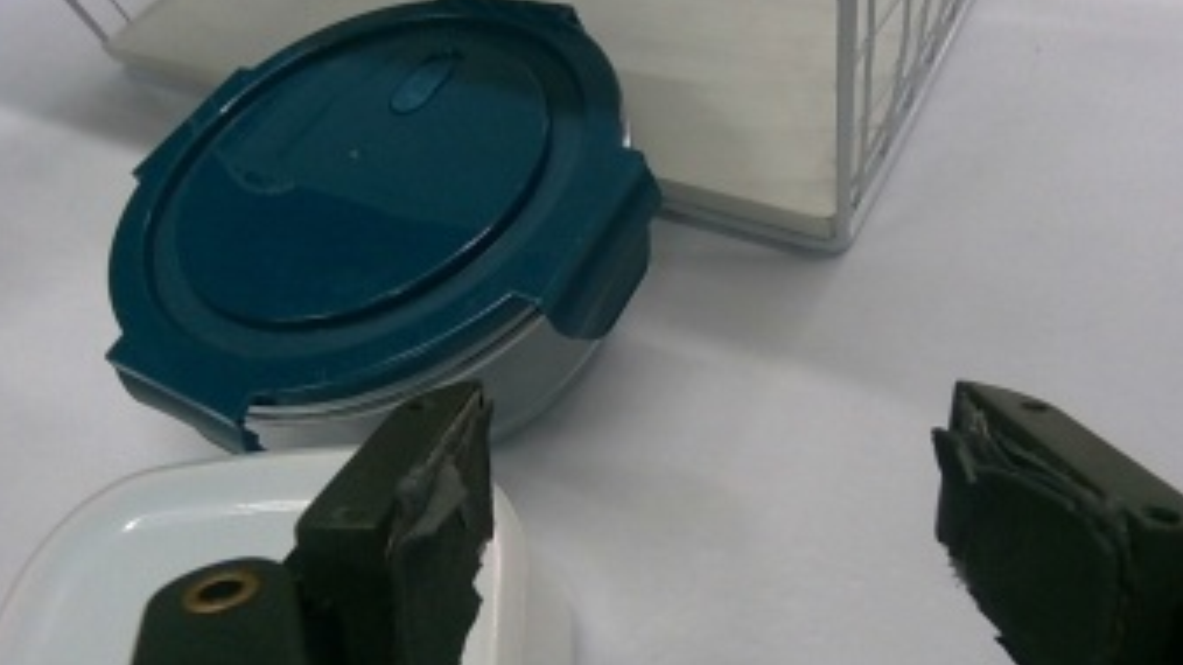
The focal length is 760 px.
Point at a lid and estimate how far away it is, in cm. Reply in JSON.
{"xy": [393, 201], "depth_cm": 19.6}
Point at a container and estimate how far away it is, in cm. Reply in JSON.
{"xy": [775, 64], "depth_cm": 27.6}
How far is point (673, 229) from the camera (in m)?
0.266
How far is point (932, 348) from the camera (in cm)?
22.4
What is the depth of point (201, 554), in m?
0.171
